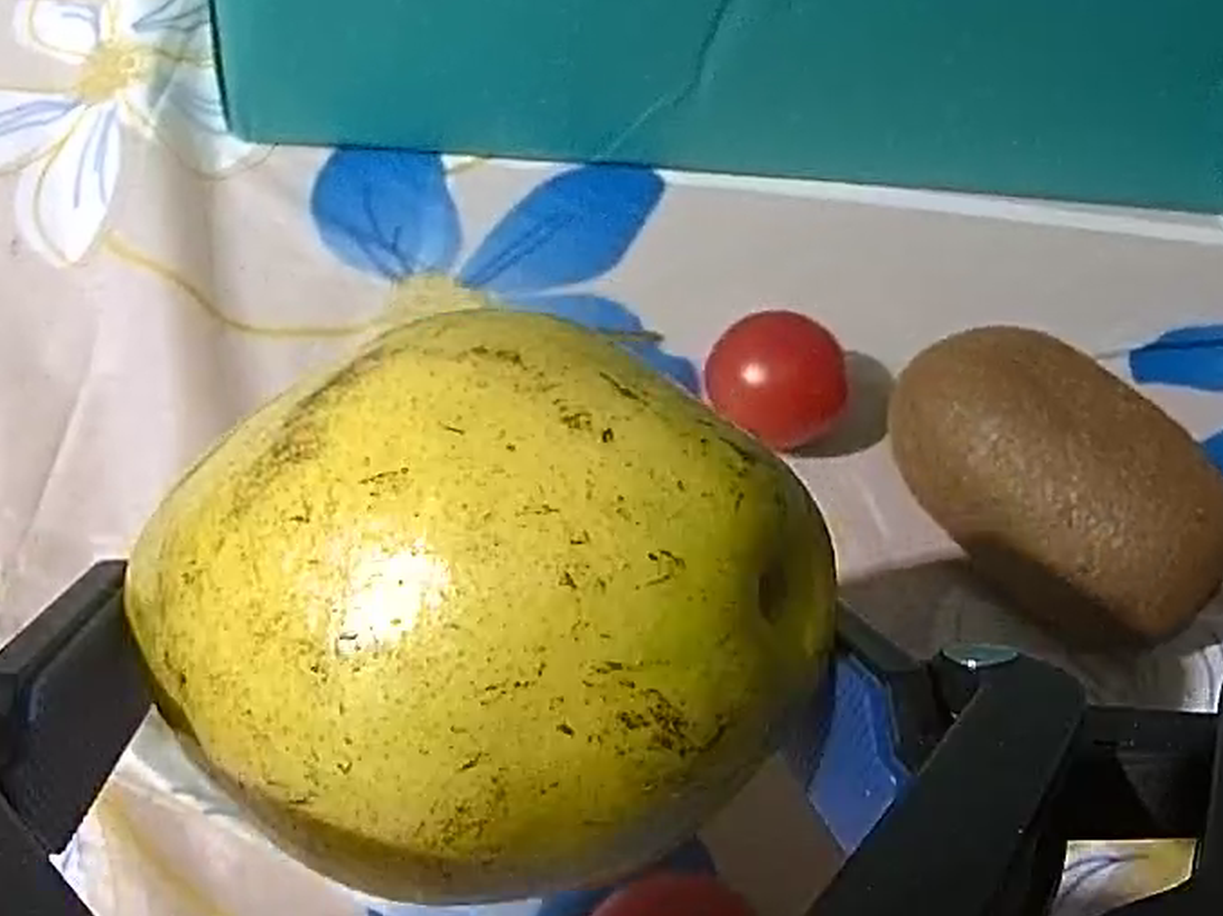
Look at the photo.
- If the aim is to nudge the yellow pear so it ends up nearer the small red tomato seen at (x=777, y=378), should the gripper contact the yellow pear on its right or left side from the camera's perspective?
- left
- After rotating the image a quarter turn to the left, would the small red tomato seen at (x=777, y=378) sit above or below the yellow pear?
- above
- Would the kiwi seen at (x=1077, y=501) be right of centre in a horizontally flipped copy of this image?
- no
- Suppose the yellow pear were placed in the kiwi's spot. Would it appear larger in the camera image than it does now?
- no
